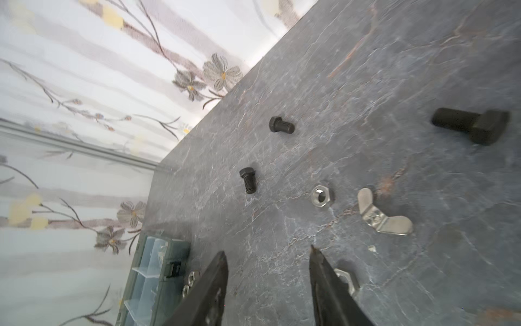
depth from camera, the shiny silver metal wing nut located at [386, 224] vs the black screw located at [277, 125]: closer
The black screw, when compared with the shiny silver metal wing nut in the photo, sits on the left.
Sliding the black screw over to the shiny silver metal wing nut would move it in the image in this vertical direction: down.
